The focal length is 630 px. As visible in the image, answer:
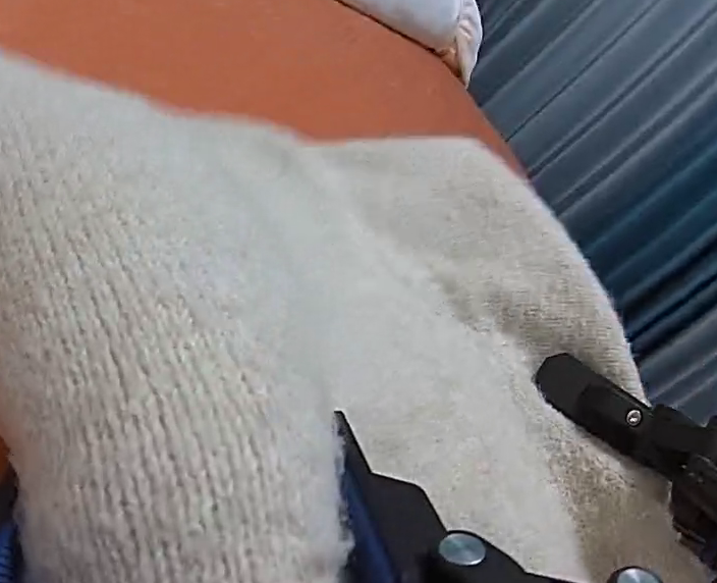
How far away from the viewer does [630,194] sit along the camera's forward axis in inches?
67.42

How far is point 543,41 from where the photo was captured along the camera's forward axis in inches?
78.66

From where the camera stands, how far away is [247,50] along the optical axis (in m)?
0.650

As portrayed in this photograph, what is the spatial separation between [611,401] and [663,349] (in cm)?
155.4

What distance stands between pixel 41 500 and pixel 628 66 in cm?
206.1

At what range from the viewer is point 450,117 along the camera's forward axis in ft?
4.023

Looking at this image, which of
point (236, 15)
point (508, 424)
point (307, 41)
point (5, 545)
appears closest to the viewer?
point (5, 545)

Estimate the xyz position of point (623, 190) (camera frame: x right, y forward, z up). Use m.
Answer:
(0.798, 1.724, 0.280)

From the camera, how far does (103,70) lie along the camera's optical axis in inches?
16.44

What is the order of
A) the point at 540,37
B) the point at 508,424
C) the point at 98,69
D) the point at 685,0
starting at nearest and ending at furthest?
the point at 508,424, the point at 98,69, the point at 685,0, the point at 540,37

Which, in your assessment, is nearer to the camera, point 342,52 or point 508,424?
point 508,424

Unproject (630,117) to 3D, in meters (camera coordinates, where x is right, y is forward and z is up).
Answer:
(0.862, 1.750, 0.501)

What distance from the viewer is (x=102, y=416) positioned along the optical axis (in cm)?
8.7

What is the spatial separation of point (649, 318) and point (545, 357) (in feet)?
5.134

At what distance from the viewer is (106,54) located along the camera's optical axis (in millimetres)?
435

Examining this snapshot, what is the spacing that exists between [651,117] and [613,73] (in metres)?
0.202

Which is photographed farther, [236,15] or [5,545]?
[236,15]

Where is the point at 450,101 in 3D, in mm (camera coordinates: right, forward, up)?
(216, 1328, 405)

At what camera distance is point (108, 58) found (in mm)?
433

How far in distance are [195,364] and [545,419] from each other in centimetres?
15.3

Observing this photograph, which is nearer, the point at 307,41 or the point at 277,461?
the point at 277,461

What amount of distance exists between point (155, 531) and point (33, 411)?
2.9 cm

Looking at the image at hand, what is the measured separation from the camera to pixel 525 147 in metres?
1.962
